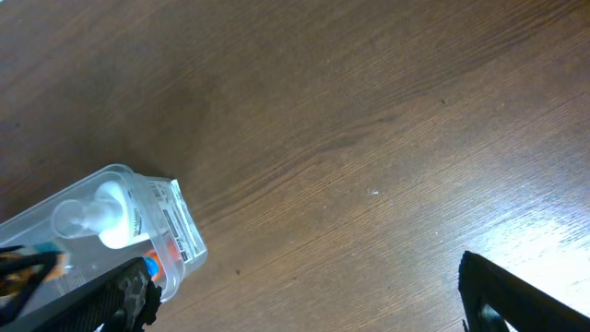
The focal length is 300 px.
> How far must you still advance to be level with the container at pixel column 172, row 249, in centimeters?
About 15.1 cm.
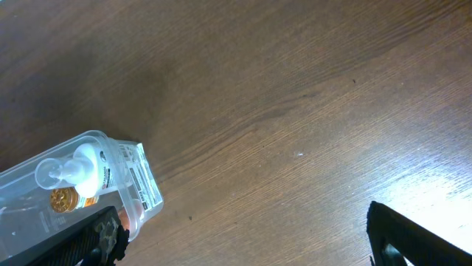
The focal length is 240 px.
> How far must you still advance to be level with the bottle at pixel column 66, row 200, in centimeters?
About 17.5 cm.
